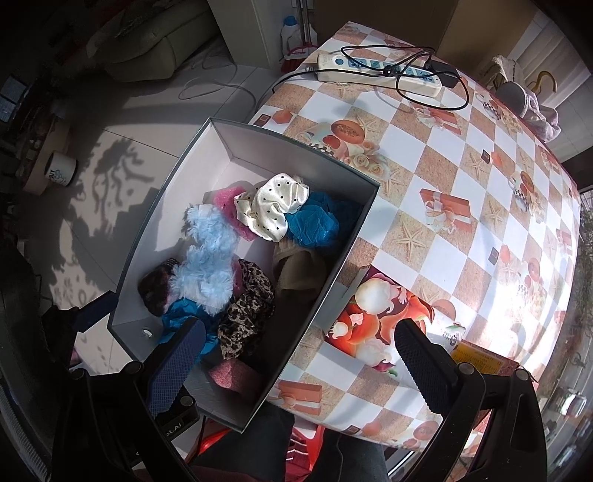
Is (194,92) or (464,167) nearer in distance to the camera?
(464,167)

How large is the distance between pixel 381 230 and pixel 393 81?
26.6cm

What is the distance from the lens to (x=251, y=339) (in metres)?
0.232

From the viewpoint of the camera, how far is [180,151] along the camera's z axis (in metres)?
0.939

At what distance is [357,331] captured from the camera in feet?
0.705

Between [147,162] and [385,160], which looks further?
[147,162]

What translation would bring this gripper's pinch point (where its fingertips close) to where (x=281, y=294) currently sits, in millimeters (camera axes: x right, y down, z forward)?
(-20, 9, 118)

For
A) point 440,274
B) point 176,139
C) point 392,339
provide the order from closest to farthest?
point 392,339 → point 440,274 → point 176,139

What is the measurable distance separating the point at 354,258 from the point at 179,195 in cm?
23.2

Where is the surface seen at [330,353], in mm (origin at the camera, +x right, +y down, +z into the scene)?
(41, 130, 276)

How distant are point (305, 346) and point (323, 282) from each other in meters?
0.099

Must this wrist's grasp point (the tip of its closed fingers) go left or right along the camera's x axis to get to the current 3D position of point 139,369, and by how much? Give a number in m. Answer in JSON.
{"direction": "left", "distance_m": 0.062}

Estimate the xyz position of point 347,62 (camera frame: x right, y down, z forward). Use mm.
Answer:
(82, -323, 280)

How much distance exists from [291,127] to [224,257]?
0.215 m

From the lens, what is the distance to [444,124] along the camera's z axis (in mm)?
289

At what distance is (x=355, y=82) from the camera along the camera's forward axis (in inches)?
11.94

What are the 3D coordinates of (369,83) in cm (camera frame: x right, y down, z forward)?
(12.2, -29.2, 29.9)

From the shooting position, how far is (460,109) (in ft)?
0.945

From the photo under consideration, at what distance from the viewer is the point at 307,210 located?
227 mm

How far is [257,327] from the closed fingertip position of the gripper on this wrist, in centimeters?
11.8

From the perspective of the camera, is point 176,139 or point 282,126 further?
point 176,139

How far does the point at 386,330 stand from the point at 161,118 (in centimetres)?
145.6

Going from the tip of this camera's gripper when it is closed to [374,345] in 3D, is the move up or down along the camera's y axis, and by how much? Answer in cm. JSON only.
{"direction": "down", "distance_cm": 5.8}

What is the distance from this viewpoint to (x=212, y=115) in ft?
3.076

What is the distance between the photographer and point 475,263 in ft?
0.885

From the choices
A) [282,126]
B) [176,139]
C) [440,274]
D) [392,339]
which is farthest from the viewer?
[176,139]

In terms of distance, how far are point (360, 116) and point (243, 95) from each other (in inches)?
37.02
